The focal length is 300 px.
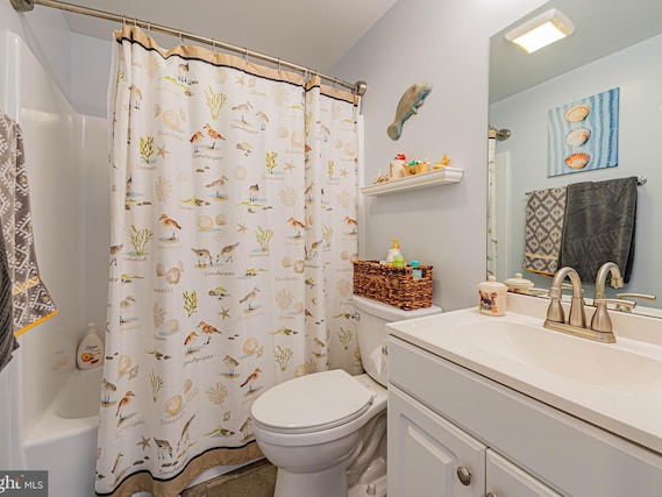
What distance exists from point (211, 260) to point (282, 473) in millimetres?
928

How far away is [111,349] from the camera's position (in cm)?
118

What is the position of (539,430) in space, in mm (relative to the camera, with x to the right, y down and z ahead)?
(389, 339, 543)

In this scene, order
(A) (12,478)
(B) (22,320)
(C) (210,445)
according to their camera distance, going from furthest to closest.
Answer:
(C) (210,445), (A) (12,478), (B) (22,320)

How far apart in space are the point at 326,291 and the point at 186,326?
2.47 feet

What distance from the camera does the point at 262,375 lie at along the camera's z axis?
1.50 meters

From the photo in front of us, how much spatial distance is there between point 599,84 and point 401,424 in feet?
3.84

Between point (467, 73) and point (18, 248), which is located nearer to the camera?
point (18, 248)

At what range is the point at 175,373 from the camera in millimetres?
1286

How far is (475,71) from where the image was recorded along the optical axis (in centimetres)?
120

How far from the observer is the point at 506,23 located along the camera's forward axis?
43.2 inches

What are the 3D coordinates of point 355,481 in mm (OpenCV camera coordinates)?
(110, 1028, 1312)

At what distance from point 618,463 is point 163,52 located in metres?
1.89

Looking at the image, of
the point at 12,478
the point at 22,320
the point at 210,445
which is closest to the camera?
the point at 22,320

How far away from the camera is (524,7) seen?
105cm

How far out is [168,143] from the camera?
4.21 feet

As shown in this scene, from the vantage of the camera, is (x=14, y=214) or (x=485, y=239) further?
(x=485, y=239)

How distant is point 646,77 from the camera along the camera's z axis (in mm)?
770

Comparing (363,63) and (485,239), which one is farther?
(363,63)

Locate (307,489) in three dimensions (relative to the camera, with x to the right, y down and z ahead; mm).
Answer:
(-86, 910, 1127)

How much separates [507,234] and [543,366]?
473mm

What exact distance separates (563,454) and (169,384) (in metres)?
1.34

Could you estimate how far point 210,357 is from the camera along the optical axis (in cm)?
140
